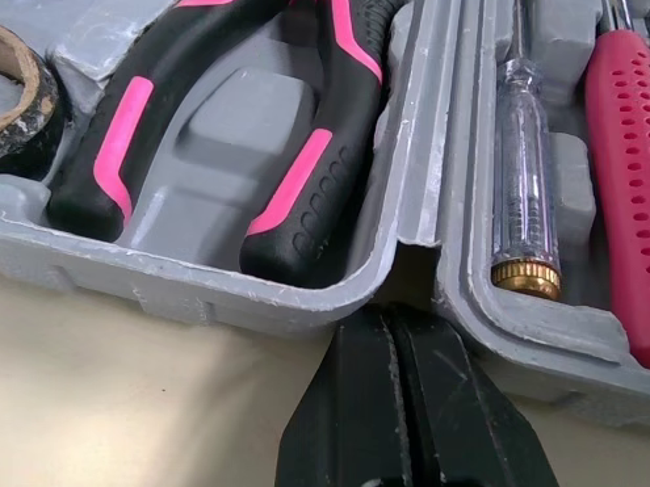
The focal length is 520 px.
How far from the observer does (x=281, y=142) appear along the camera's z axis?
109 millimetres

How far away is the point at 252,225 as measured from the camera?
0.087 m

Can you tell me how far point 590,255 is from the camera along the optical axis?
0.110 meters

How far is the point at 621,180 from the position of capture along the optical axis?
0.357 feet

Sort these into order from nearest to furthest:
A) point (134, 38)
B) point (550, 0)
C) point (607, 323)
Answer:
point (607, 323) < point (134, 38) < point (550, 0)

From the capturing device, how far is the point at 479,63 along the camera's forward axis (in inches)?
4.51

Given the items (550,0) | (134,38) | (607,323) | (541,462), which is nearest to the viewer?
(541,462)

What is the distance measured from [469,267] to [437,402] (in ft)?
0.086

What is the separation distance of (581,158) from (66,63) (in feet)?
0.362

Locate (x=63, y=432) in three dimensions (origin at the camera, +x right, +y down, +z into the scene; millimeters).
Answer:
(-44, 32, 87)

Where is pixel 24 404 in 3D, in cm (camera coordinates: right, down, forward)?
(-5.2, 2.8, 8.9)

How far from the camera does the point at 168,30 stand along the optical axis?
10.9 centimetres

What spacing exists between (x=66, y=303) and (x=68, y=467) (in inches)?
1.22

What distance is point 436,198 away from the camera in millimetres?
92

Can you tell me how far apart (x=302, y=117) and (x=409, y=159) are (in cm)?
2.9

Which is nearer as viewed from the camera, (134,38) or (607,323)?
(607,323)

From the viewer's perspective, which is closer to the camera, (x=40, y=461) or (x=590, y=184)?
(x=40, y=461)

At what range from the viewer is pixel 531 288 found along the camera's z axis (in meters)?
0.088

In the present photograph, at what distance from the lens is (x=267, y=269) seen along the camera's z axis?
0.084m

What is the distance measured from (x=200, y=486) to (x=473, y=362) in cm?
5.0

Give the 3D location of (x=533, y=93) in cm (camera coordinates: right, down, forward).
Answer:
(4.9, -3.5, 12.1)

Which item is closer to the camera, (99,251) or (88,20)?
(99,251)

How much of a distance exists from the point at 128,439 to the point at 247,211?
0.153ft
